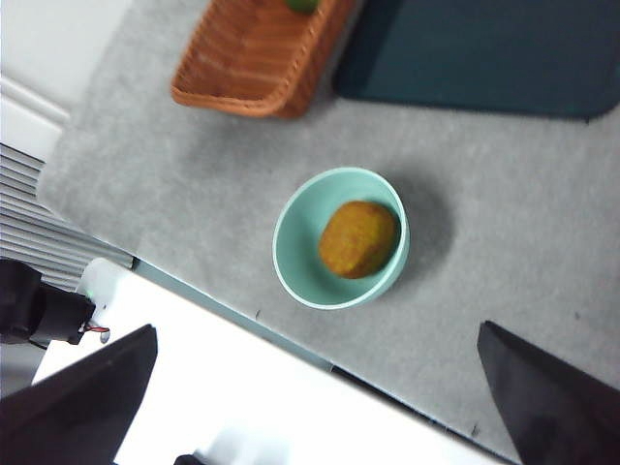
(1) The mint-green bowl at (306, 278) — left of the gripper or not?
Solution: yes
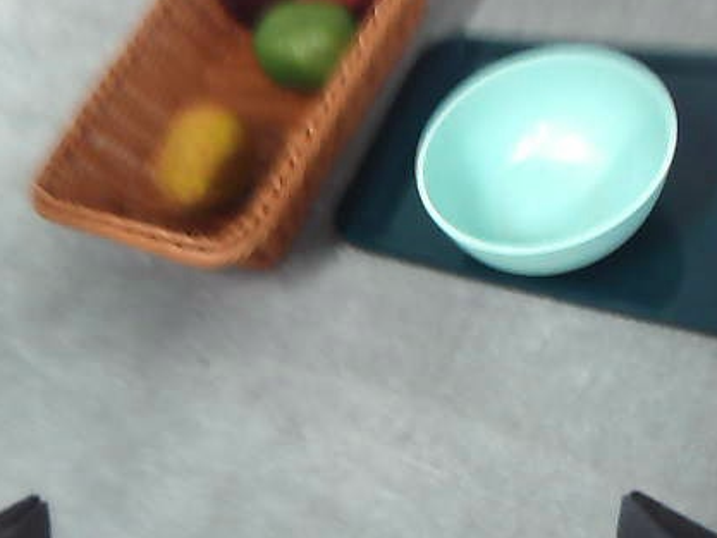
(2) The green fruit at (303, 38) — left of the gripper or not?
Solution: yes
